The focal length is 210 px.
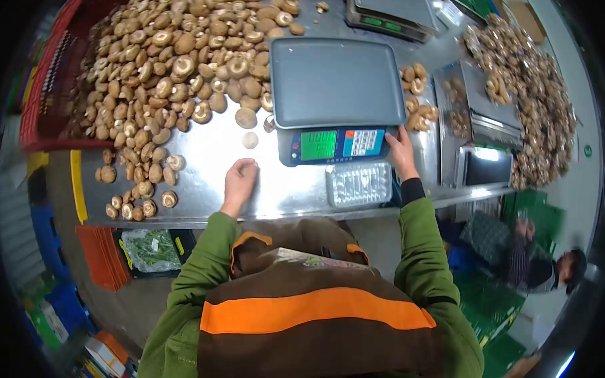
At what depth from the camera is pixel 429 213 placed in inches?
14.39

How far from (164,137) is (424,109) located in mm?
799

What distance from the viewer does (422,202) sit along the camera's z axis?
0.381 m

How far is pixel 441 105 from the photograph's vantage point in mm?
570

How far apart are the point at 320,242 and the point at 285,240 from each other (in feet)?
0.226

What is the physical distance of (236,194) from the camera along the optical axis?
42.5cm

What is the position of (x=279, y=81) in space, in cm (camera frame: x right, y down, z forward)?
(-5.3, -24.6, 42.4)

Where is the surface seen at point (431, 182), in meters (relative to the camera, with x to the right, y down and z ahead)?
(0.484, -0.025, 0.662)

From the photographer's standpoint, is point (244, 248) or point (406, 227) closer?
point (406, 227)

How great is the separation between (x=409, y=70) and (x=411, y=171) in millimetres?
349

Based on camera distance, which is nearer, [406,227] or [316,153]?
[406,227]

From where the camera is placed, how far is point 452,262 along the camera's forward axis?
1.467m

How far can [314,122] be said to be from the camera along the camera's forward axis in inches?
17.60

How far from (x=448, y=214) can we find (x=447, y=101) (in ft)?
4.752

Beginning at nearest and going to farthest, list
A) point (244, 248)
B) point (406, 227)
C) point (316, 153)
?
point (406, 227) < point (244, 248) < point (316, 153)

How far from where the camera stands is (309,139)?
1.629 feet

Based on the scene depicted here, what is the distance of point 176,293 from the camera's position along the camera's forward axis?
287 millimetres

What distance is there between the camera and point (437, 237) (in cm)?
33.9

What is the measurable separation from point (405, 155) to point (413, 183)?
6.8cm

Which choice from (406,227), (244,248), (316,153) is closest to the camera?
(406,227)

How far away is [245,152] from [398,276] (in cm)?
192.2

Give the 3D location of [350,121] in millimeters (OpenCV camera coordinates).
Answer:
(112, -160, 458)

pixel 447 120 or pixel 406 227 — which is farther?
pixel 447 120
